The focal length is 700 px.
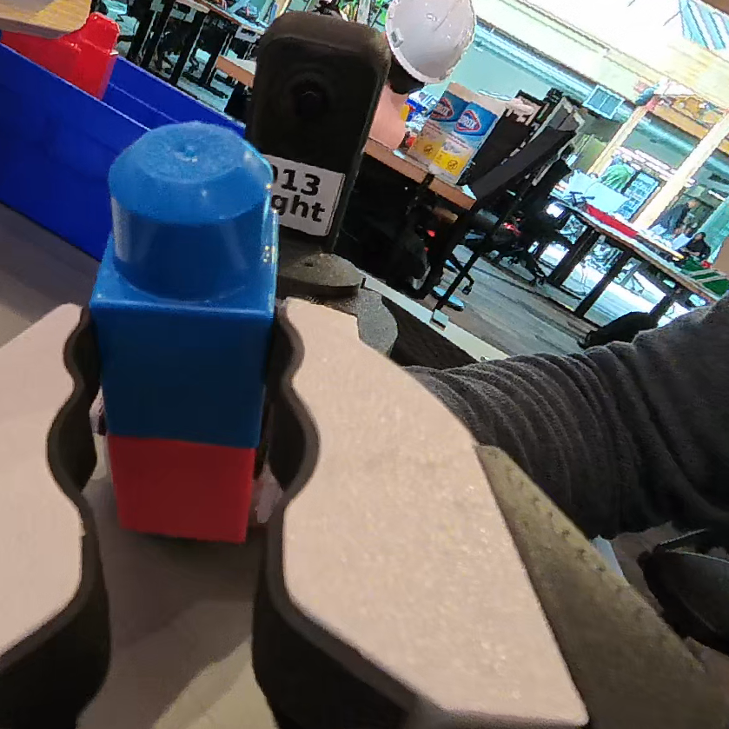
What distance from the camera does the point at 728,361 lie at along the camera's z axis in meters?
0.468

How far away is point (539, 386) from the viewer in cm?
46.2

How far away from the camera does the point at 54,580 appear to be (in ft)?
0.221

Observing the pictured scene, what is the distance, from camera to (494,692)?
69mm

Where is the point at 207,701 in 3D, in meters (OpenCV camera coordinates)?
(-0.057, 0.117, 0.234)

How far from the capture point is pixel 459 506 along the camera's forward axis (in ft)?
0.291

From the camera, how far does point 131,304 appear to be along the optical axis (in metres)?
0.109

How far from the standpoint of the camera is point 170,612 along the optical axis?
0.839 ft

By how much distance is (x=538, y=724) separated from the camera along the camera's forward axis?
2.64 inches

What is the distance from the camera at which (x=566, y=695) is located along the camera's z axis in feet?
0.229
